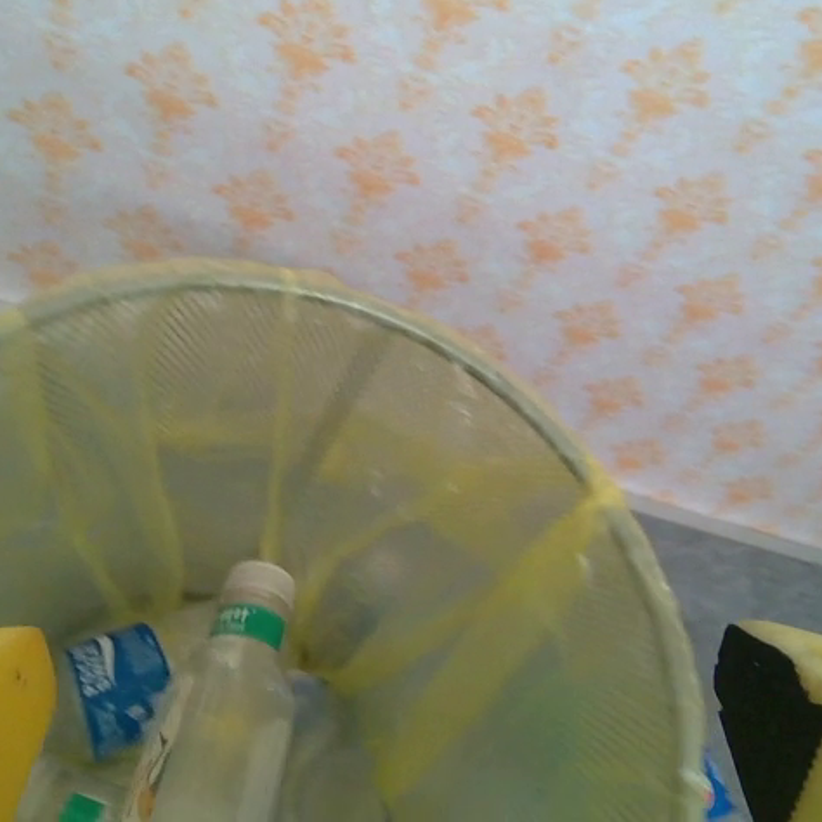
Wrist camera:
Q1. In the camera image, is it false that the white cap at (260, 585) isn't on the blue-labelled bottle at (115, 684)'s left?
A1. no

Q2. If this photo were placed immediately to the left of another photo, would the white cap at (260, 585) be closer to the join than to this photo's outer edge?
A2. no

